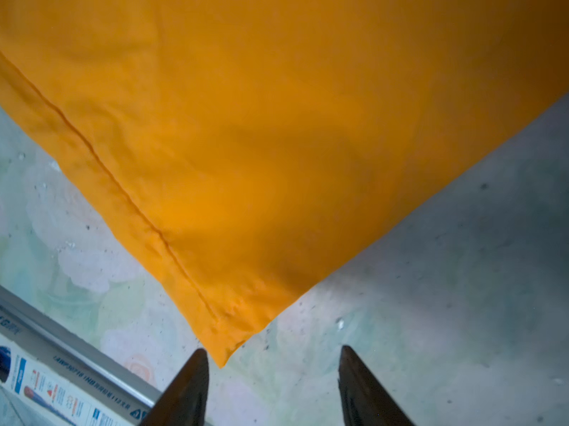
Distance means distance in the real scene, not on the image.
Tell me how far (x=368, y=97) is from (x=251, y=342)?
15.2 centimetres

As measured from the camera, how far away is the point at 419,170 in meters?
0.13

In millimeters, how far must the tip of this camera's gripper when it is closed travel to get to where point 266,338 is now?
67

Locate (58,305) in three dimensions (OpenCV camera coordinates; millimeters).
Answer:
(-186, 71, 183)

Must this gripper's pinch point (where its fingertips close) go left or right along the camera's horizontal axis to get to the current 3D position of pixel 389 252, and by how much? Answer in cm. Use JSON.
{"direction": "right", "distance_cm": 6.4}

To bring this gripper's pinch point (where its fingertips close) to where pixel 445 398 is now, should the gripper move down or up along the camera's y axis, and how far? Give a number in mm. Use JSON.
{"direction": "down", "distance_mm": 47}

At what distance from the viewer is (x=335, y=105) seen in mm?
125

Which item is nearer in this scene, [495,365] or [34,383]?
[495,365]

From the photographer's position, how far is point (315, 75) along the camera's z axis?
12.4 cm

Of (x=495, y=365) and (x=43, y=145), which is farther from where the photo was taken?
(x=43, y=145)

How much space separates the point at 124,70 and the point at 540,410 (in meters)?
0.29

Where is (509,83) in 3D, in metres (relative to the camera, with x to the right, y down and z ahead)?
(0.100, -0.054, 0.116)

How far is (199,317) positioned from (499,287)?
171mm

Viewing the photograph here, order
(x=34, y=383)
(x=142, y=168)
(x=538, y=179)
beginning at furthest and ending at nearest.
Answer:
(x=34, y=383), (x=142, y=168), (x=538, y=179)

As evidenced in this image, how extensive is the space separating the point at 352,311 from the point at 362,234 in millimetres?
44

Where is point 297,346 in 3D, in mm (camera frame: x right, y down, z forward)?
(8, 80, 152)

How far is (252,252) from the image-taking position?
0.14 metres

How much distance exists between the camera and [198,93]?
13.3 centimetres

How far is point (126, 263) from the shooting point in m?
0.16

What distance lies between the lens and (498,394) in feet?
0.45

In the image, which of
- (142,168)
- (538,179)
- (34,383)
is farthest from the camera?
(34,383)

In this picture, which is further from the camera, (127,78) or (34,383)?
(34,383)

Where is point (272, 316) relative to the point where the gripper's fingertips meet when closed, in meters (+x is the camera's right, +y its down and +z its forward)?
(-0.001, 0.008, 0.058)

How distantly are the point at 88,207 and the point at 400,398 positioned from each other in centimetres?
23.5

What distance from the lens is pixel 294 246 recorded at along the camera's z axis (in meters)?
0.14

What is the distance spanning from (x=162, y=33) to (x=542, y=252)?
220 millimetres

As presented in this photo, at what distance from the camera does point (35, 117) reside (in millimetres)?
155
